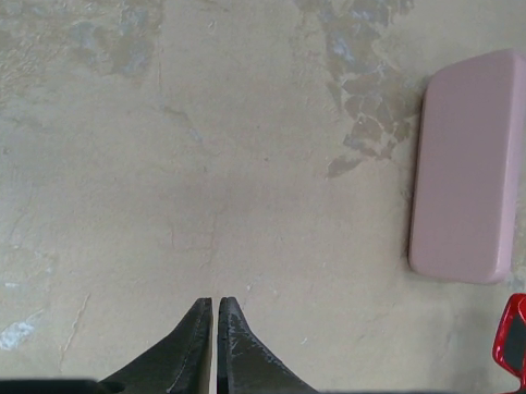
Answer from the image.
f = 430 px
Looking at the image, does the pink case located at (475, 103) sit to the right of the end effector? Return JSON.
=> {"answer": true}
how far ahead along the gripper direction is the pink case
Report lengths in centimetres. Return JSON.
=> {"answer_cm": 18.7}
